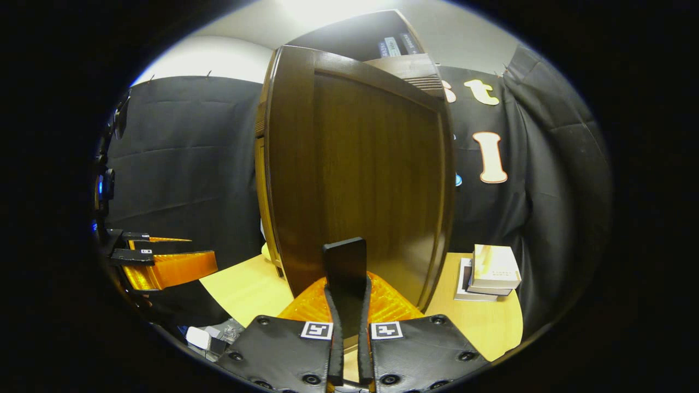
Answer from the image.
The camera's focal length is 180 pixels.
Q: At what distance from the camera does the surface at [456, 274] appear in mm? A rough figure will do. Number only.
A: 566
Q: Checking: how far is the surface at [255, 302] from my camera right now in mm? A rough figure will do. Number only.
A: 455
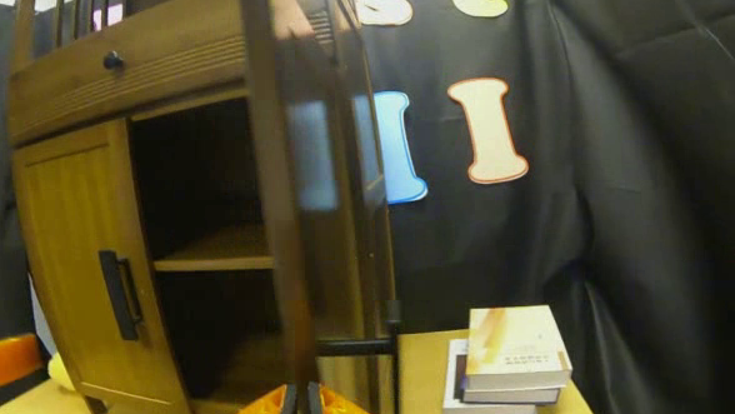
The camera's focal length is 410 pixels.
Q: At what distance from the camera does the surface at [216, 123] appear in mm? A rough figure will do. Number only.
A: 745
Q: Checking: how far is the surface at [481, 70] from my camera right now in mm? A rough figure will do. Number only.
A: 1028
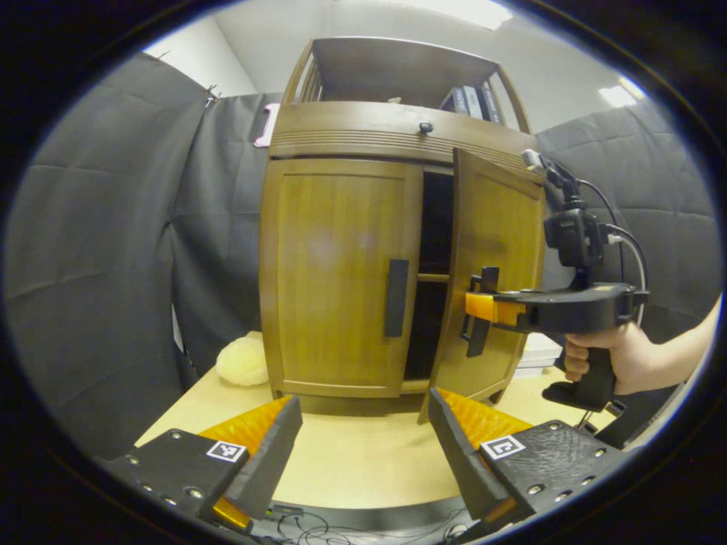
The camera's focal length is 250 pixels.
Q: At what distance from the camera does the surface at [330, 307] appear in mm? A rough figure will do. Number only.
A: 434
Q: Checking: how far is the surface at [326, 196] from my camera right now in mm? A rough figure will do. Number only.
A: 401
